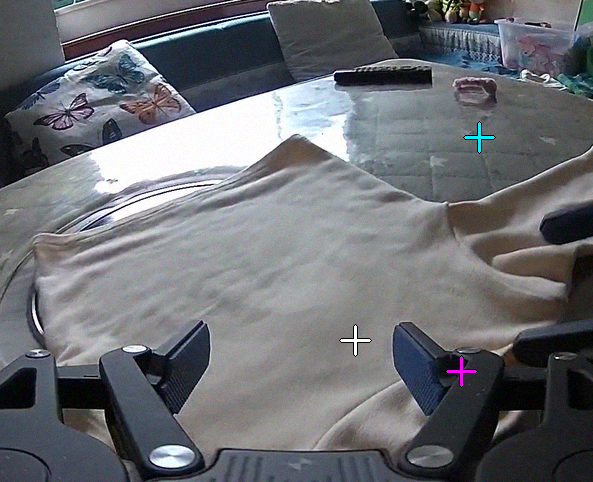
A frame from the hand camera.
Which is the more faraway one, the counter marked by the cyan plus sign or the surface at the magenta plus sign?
counter marked by the cyan plus sign
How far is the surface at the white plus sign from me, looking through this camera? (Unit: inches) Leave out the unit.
8.5
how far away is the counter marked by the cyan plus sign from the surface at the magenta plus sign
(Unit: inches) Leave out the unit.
15.3
